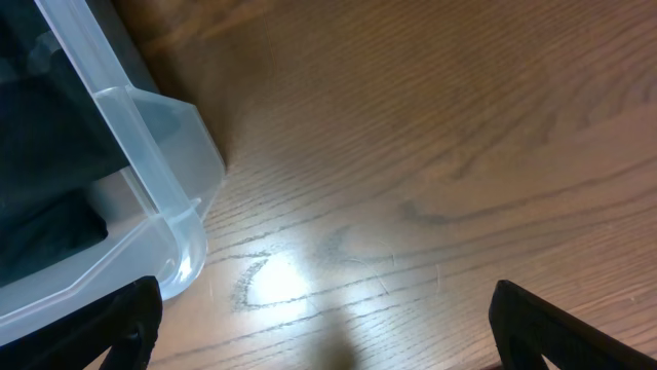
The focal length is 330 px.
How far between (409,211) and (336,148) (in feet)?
0.273

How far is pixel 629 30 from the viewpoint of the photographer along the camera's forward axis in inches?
10.09

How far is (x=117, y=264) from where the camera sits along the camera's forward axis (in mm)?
286

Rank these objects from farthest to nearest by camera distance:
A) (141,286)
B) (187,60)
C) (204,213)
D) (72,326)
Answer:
(204,213) → (187,60) → (141,286) → (72,326)

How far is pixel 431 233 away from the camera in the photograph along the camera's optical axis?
0.958ft

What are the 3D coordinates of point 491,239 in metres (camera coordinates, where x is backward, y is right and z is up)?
(-0.296, 0.148, -0.050)

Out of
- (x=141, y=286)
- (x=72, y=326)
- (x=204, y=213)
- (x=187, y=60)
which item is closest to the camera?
(x=72, y=326)

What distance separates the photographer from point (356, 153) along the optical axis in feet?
0.891

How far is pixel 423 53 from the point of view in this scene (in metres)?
0.255

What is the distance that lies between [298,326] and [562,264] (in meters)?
0.251

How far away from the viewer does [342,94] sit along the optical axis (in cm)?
26.0

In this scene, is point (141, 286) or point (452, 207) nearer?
point (141, 286)

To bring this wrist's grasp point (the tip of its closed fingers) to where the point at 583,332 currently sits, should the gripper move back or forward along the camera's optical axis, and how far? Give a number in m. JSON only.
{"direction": "back", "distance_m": 0.030}

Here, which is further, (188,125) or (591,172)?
(591,172)

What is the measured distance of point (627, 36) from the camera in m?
0.257

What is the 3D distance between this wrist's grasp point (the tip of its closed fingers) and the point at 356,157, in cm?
18.8

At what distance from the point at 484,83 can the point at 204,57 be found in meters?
0.217

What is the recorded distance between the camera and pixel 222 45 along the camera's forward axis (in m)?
0.248

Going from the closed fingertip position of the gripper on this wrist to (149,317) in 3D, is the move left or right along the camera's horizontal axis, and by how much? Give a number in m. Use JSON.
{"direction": "left", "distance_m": 0.048}

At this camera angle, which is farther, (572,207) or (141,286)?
(572,207)

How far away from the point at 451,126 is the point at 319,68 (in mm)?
115

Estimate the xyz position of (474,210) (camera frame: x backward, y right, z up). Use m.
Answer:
(-0.288, 0.130, -0.023)

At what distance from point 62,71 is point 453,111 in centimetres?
26.3

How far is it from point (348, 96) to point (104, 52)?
16.2 centimetres

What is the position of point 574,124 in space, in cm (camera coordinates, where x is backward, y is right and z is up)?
(-27.3, 20.6, 4.9)

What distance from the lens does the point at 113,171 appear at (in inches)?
8.43

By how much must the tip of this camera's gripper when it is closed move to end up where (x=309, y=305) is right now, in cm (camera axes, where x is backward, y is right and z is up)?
(-21.0, -1.4, -7.7)
